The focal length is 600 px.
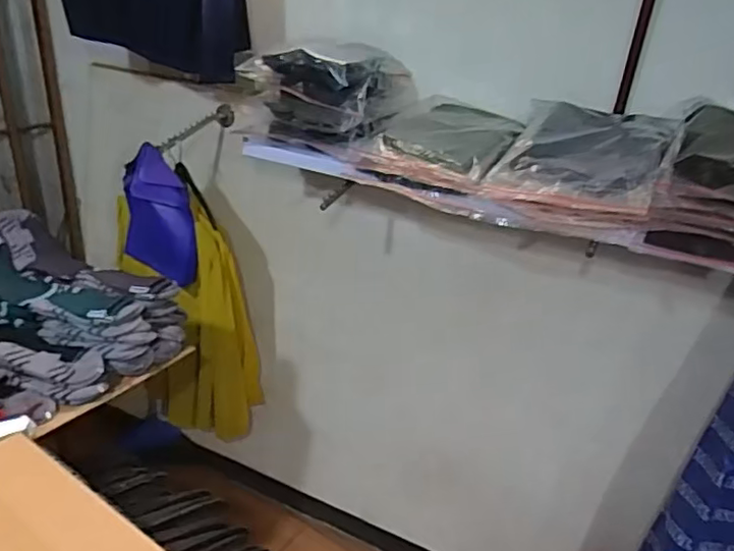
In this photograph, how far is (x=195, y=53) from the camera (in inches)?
53.25

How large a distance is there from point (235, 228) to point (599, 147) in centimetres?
107.9

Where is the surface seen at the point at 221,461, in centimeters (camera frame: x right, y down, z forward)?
(-45.3, 58.2, 190.2)

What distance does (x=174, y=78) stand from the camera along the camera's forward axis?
6.025ft

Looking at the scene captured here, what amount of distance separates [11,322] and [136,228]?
484mm

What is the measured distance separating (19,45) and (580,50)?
1.71 meters

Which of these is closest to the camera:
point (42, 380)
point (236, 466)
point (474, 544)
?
point (42, 380)

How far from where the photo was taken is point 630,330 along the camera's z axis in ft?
4.62

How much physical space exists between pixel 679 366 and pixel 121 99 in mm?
1774

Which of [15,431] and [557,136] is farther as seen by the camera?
[557,136]

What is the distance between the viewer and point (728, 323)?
1.27 metres

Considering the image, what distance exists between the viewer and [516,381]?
5.331ft

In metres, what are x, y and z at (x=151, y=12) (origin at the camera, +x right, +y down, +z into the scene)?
(-0.474, -0.578, 1.353)

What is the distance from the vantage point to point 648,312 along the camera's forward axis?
137.5 cm

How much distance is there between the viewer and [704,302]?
4.233 ft

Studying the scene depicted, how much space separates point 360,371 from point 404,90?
807 mm

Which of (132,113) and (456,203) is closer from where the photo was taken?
(456,203)

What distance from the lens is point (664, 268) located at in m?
1.33

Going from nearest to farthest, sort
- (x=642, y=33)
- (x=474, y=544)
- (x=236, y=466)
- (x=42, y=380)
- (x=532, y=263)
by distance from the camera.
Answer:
(x=42, y=380), (x=642, y=33), (x=532, y=263), (x=474, y=544), (x=236, y=466)

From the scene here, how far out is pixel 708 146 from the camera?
105.1 centimetres

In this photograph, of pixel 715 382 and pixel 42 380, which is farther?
pixel 715 382

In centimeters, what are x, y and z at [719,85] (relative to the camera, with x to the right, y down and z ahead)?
(70.0, -37.8, 118.1)

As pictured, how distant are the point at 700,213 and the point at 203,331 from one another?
1.22m
